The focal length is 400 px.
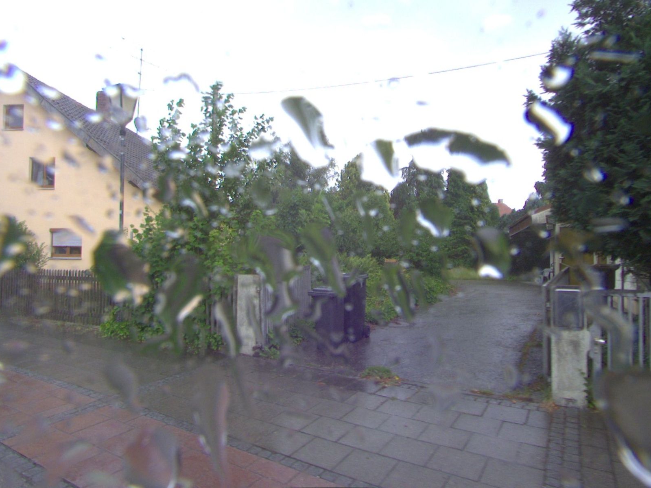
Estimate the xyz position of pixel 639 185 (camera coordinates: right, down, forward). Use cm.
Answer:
(287, -51, 363)

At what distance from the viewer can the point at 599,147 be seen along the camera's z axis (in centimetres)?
379

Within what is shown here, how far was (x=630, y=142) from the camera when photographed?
12.0 feet

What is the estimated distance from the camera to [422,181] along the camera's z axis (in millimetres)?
39137

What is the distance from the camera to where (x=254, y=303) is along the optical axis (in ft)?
18.5

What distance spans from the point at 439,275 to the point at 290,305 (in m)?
13.5

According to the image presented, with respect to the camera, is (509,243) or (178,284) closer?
(178,284)

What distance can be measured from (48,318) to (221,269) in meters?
4.70

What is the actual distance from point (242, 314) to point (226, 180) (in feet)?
7.46

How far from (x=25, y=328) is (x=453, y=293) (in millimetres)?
11792

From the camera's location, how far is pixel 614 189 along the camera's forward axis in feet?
13.2

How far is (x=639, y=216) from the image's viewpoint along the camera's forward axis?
145 inches

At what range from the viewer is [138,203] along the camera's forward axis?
15.0m

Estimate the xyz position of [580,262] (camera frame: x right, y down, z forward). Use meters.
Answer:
(7.35, 0.52, 11.46)

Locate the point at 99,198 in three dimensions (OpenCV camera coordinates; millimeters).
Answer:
(-8539, -1648, 15212)

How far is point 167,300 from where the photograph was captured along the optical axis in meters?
6.52

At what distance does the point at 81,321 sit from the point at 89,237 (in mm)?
8780

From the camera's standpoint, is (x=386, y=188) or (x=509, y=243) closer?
(x=509, y=243)

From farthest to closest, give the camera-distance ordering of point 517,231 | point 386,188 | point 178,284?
point 386,188 → point 517,231 → point 178,284

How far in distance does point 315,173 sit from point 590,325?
38.8m

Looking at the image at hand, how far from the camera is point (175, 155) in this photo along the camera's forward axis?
6.73 metres

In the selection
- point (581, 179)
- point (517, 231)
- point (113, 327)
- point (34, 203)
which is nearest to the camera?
point (581, 179)

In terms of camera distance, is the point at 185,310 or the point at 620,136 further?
the point at 185,310
